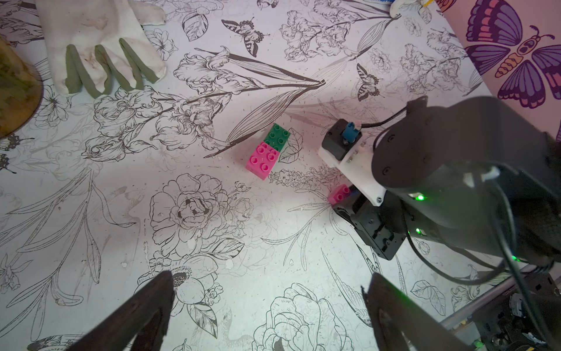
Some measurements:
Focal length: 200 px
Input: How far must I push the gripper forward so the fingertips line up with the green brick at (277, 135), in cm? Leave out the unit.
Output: 24.0
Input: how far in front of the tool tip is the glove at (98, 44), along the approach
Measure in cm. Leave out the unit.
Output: 29.0
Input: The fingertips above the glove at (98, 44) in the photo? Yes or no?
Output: No
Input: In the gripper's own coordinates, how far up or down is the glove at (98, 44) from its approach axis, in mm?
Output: up 115
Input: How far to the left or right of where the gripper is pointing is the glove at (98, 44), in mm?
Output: left 265
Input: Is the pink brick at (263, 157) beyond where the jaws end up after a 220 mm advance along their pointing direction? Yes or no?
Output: No
